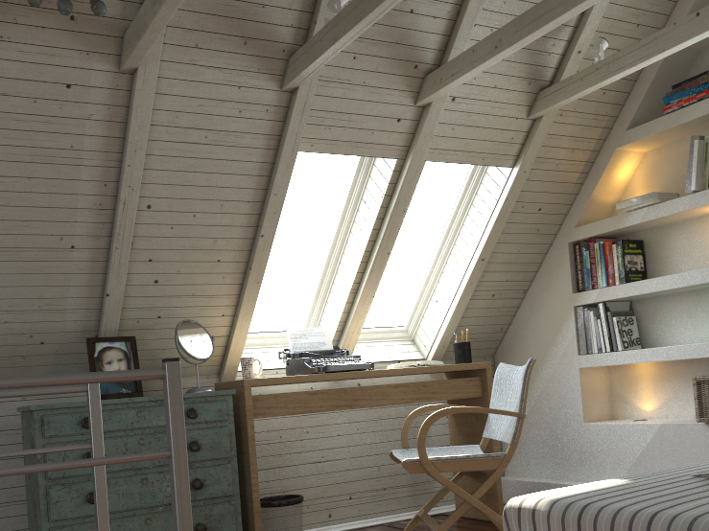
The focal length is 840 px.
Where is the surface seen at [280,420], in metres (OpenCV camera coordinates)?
(-0.37, 0.78, 4.19)

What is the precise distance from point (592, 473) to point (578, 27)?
2.14 metres

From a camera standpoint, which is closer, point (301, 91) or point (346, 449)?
point (301, 91)

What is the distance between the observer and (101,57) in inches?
116

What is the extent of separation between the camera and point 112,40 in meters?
2.93

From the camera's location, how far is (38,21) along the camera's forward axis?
2.80m

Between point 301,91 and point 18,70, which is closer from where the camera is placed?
point 18,70

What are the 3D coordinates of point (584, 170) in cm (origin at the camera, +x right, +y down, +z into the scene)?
(114, -47, 423)

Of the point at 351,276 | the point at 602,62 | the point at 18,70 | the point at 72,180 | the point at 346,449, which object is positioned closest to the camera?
the point at 18,70

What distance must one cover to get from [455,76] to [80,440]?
2001 mm

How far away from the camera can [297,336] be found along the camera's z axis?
410 centimetres

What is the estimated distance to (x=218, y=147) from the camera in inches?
131

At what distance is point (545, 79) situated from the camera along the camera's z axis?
3.77 metres

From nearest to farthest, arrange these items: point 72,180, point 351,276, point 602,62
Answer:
point 72,180 < point 602,62 < point 351,276

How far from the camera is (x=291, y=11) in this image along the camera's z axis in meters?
3.12

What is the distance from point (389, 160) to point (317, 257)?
0.71m

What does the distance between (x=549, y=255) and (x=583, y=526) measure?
2.96 meters

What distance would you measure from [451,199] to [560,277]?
712 millimetres

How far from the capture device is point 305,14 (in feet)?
10.3

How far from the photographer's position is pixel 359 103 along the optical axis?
136 inches

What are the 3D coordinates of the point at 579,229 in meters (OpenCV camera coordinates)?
(1.15, -0.18, 4.30)

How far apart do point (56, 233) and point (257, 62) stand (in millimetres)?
999

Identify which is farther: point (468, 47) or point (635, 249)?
point (635, 249)
